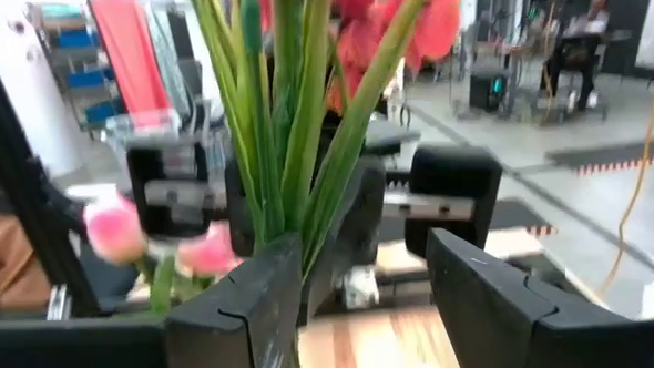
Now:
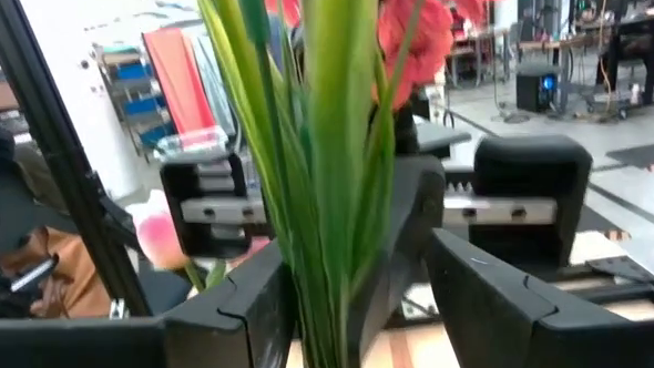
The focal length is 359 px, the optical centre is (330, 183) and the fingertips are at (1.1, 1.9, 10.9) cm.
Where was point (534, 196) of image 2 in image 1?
[458, 196]
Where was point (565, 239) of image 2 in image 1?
[479, 234]
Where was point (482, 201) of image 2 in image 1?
[416, 198]
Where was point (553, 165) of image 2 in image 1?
[474, 171]
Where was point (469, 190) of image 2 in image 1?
[406, 188]
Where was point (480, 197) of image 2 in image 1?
[415, 195]
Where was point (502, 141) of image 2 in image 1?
[435, 148]
